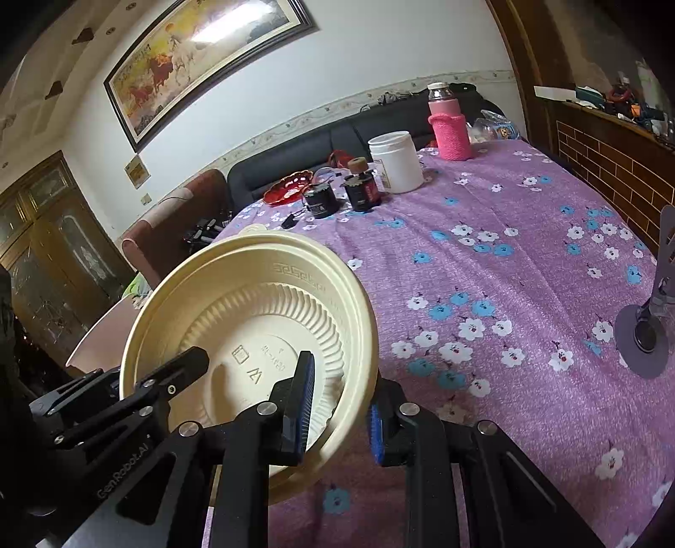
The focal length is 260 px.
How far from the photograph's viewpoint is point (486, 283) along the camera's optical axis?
22.9 centimetres

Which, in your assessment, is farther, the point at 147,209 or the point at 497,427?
the point at 147,209

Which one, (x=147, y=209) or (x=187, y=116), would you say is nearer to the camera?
(x=187, y=116)

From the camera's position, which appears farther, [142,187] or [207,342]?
[142,187]

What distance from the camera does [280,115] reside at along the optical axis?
1455 millimetres

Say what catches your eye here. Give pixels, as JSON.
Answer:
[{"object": "framed horse painting", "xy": [207, 55]}]

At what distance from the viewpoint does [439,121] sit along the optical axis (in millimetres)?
429

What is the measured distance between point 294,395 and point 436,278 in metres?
0.223

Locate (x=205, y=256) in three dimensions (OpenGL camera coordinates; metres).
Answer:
(-0.082, 0.022, -0.151)

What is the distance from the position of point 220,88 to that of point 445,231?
195.5 centimetres

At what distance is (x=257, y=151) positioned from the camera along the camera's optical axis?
1.649 meters

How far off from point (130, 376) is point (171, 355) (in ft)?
0.112

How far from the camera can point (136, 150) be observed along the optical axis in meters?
1.642

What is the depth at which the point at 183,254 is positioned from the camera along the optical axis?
4.587 feet

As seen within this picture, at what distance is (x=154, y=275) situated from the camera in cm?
123.7

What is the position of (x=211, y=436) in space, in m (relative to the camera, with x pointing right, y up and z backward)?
(-0.039, -0.047, -0.068)

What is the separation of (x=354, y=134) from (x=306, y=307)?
1.456 metres

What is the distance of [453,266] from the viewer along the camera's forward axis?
0.860 feet
